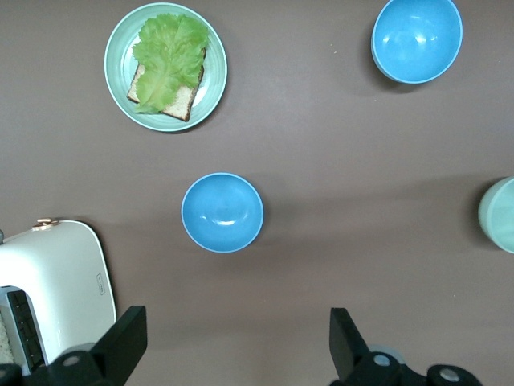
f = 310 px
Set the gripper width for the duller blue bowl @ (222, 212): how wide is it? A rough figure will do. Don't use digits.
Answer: fourteen centimetres
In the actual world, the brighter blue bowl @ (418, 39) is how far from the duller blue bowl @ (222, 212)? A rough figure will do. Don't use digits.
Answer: forty-three centimetres
